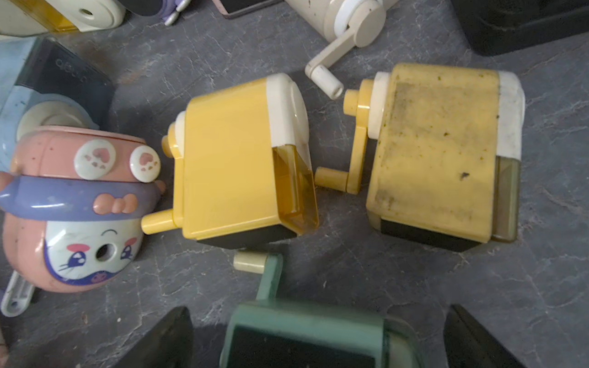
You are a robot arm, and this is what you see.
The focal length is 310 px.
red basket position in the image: Not in view
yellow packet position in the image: No yellow packet in this image
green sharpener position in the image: (316, 365)
